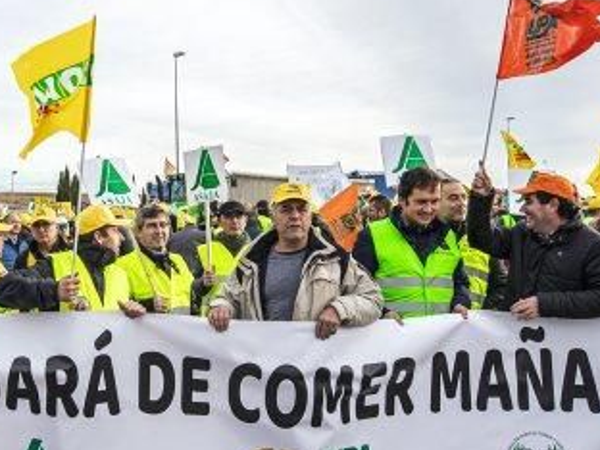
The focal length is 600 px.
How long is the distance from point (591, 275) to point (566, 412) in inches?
32.0

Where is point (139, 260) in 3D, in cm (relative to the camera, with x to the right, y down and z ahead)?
(-120, 27, 432)

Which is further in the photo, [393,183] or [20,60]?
[393,183]

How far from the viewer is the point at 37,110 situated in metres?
3.63

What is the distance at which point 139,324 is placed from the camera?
337 cm

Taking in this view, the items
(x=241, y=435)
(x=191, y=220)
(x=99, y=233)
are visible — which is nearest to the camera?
(x=241, y=435)

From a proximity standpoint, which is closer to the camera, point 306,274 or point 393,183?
point 306,274

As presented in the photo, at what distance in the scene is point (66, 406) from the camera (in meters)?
3.25

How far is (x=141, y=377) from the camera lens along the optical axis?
3.35m

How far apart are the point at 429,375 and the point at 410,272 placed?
73 cm

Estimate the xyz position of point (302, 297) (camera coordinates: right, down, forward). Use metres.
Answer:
(-0.02, 0.43, 3.70)

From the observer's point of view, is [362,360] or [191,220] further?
[191,220]

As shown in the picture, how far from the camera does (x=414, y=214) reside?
426 cm

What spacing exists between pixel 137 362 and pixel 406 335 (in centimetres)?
155

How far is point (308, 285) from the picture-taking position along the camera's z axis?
146 inches

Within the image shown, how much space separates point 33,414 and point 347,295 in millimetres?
1928

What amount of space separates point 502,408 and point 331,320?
1.17m

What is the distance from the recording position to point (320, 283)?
12.2ft

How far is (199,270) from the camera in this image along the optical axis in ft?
23.4

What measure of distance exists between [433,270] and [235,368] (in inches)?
60.8

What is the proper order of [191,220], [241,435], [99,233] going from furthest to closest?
[191,220], [99,233], [241,435]

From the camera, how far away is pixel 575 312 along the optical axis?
396 centimetres

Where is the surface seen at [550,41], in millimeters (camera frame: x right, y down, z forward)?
(1851, -1437, 5261)
